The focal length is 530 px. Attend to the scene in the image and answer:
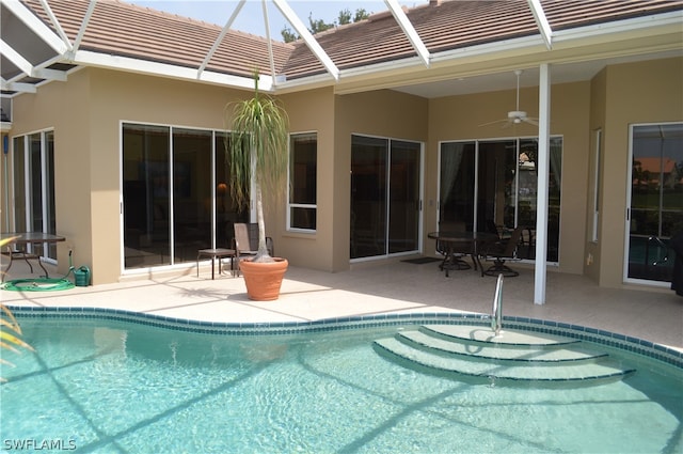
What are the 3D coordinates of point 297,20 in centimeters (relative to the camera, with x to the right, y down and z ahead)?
(-62, -287, 736)

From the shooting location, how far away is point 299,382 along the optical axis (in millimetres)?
4852

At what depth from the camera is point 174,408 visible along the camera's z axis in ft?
14.0

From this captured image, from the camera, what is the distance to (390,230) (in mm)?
11102

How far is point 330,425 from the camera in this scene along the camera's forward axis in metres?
4.03

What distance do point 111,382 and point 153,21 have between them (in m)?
7.18

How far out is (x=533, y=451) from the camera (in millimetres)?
3648

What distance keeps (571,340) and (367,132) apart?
18.8 feet

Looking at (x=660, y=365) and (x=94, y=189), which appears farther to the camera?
(x=94, y=189)

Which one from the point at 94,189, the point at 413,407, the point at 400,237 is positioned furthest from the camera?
the point at 400,237

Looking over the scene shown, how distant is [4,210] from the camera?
11.9m

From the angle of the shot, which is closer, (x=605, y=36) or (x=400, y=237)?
(x=605, y=36)

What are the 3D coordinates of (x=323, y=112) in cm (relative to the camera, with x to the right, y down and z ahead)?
(-32, -209, 970)

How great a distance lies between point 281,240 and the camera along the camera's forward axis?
10.5 m

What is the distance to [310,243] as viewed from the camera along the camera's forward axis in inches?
396

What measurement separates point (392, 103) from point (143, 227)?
5339 mm

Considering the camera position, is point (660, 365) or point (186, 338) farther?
point (186, 338)

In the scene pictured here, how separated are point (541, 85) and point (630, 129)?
205cm

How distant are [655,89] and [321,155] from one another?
17.7 feet

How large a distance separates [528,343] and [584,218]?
4.84m

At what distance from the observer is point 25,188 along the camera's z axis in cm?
1081

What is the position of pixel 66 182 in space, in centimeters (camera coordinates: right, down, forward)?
(-456, -74, 877)

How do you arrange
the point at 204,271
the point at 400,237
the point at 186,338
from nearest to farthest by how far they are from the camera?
the point at 186,338 → the point at 204,271 → the point at 400,237
